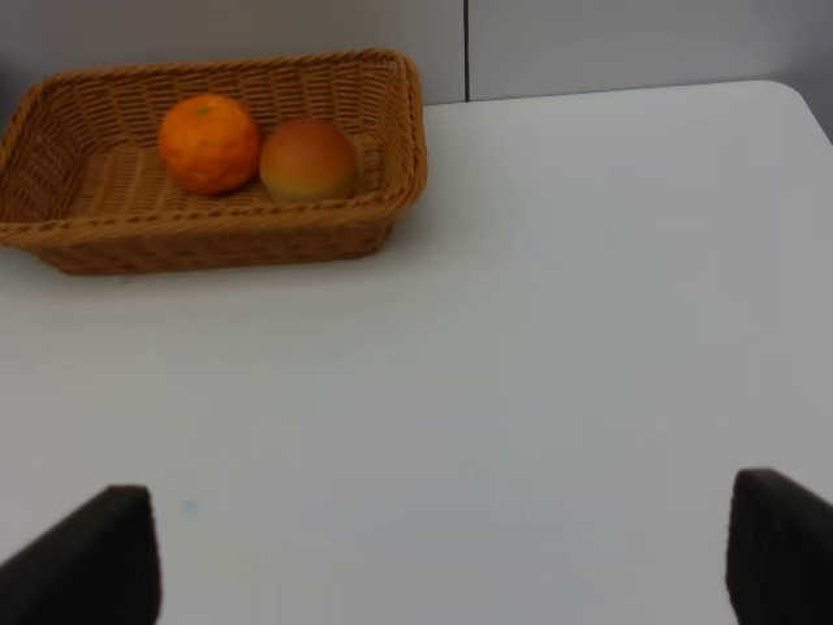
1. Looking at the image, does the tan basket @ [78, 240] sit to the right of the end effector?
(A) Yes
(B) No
B
